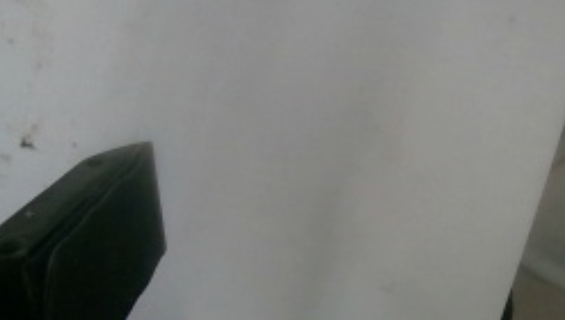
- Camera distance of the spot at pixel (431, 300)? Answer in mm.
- The camera is 250 millimetres from the spot at pixel (431, 300).
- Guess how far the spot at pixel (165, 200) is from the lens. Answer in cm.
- The camera is 26.0 centimetres from the spot at pixel (165, 200).
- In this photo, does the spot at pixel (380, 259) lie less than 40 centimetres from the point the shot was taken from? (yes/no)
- yes
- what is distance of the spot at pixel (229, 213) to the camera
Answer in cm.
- Close to 25.7 centimetres.
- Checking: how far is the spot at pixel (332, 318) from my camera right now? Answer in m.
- 0.256 metres from the camera.
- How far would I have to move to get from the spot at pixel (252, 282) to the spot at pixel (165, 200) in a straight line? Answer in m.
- Roughly 0.061 metres.
